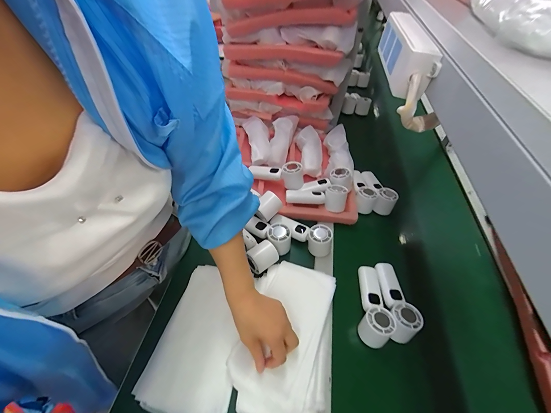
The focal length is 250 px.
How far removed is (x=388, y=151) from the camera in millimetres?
945

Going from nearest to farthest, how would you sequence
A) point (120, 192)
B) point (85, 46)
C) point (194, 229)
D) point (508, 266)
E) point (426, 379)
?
point (85, 46) < point (120, 192) < point (194, 229) < point (426, 379) < point (508, 266)

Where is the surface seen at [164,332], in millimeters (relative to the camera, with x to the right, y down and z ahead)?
(-204, 230, 462)

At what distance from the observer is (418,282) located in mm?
563

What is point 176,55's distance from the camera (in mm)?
189

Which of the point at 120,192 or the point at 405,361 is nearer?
the point at 120,192

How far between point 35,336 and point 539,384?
2.519ft

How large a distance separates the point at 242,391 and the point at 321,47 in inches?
30.04

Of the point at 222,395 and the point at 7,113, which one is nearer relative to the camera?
the point at 7,113

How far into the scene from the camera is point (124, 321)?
487mm

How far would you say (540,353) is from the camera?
0.475 m

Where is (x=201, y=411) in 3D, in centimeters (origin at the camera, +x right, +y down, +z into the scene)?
(-11.3, 31.5, 38.8)

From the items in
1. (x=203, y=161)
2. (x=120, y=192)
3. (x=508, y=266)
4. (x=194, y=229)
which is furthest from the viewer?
(x=508, y=266)

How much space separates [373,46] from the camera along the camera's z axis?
1963mm

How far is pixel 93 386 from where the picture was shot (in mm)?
382

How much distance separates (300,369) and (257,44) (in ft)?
2.525

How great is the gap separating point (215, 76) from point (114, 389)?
0.519 m

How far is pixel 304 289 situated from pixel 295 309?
0.147ft

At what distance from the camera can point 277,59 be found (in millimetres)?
699

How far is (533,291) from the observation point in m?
0.523

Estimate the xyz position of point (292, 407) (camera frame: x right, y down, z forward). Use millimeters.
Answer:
(25, 307, 384)

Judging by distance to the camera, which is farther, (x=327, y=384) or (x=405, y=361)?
(x=405, y=361)

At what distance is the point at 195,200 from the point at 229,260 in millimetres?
112
